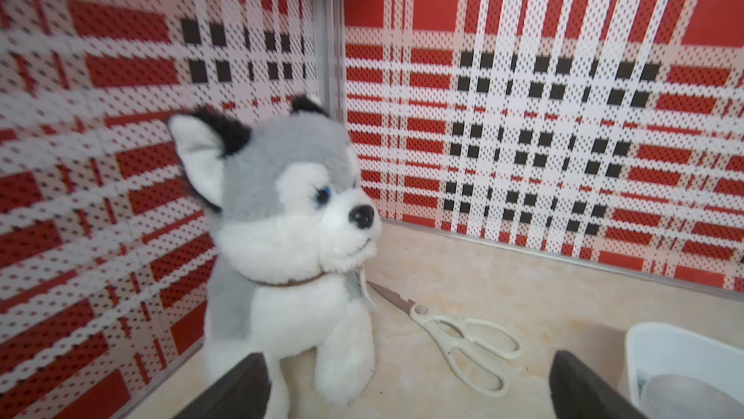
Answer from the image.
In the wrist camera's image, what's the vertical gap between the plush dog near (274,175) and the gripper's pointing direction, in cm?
The plush dog is 2.6 cm up.
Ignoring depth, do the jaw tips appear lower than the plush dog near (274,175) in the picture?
Yes.
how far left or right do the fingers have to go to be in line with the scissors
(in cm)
2.3 cm right.
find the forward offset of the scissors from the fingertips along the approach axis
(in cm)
18.0 cm along the approach axis.
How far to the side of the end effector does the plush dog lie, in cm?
Best guess: 7.5 cm left.
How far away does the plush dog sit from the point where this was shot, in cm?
Estimated at 16.5 cm.
